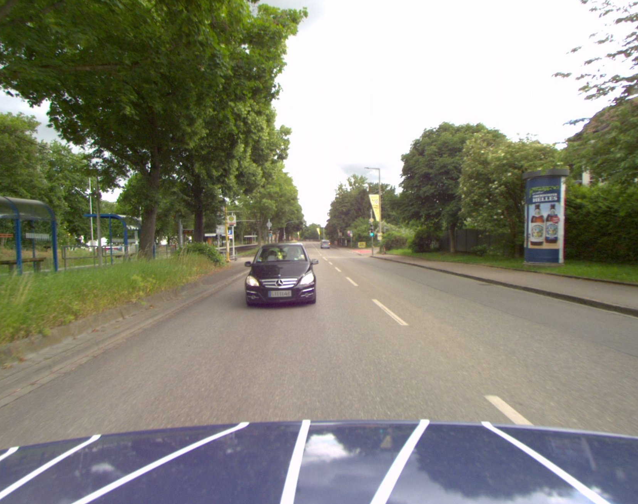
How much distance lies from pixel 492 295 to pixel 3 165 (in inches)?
1177

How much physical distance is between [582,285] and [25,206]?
17.8m

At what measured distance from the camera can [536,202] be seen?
14.6 metres

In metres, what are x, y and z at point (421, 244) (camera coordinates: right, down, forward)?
(9.64, -0.78, 33.56)

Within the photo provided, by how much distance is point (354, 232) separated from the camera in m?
71.4

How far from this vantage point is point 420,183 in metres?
25.1

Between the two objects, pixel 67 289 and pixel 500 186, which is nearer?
pixel 67 289

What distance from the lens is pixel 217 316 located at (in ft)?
27.1

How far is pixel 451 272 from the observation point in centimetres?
1676

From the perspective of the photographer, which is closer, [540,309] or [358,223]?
[540,309]

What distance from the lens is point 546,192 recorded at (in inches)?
567

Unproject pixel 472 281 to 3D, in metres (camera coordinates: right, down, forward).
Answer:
(6.14, 1.16, 14.35)

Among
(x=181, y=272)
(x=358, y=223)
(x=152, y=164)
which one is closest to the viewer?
(x=181, y=272)

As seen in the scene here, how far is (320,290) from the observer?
1230 cm

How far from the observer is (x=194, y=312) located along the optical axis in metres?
8.91

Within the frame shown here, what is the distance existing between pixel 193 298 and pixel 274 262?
264 centimetres

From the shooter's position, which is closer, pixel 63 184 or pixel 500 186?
pixel 500 186

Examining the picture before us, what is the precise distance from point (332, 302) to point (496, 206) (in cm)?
1224

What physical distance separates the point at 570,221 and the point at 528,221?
12.4ft

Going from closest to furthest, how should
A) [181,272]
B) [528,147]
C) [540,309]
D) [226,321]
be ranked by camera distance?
1. [226,321]
2. [540,309]
3. [181,272]
4. [528,147]

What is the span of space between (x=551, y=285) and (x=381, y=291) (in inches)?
218

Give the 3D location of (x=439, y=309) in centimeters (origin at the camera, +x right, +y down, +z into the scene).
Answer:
(299, 142, 890)

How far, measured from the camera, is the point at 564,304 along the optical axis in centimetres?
923
